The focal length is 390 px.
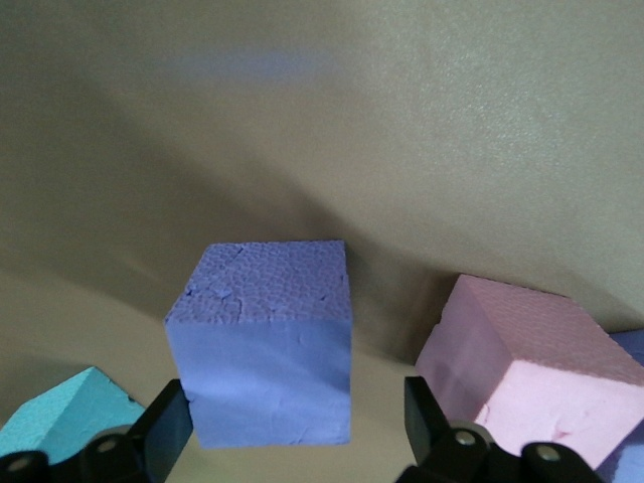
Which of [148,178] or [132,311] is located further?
[132,311]

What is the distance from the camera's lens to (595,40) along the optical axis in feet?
0.46

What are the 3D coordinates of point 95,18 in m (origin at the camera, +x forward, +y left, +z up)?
(0.135, 0.080, 0.078)

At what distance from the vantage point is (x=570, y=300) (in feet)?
0.62

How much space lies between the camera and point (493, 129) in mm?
153

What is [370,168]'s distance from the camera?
16.0 centimetres

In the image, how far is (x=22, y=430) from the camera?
0.625 feet

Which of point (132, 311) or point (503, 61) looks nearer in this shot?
point (503, 61)

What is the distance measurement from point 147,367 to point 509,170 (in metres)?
0.20

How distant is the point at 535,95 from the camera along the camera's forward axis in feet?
0.48

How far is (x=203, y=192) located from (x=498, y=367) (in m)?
0.13

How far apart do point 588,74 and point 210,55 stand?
140 millimetres

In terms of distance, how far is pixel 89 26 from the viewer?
0.446 feet

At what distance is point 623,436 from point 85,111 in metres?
0.24

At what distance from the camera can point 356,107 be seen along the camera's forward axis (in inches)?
5.87

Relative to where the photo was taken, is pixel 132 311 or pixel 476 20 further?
pixel 132 311

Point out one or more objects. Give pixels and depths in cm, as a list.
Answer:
- purple block (264, 342): 12.6 cm

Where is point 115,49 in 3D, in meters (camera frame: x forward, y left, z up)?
(0.139, 0.075, 0.070)
